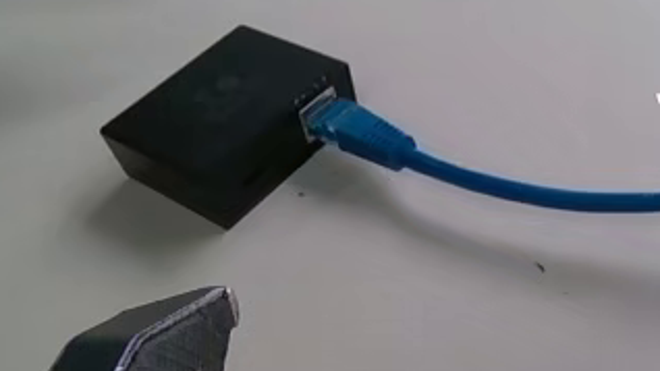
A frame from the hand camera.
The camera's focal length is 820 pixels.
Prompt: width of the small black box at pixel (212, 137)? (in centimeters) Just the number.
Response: 5.7

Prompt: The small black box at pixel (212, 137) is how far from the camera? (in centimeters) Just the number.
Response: 21.3

